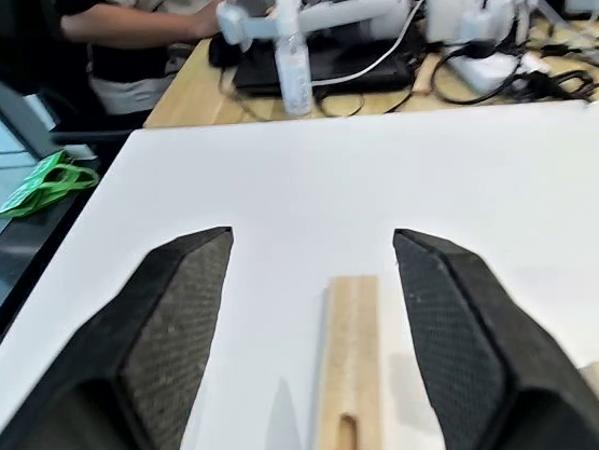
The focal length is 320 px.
The depth of the spot at pixel <565, 101> is 39 cm.
The camera is separated from the spot at pixel <280, 62> by 42 cm.
Seen from the camera, the spot at pixel <195, 135> lies at a depth of 43 cm.
The spot at pixel <331, 93> appears at a camera distance of 49 cm.
The spot at pixel <491, 50> has a depth from the camera of 45 cm.
The 3D distance between the spot at pixel <309, 105> and the spot at pixel <565, 101> comes to 32 cm.
From the spot at pixel <126, 144> to the spot at pixel <491, 50> it is 51 cm.
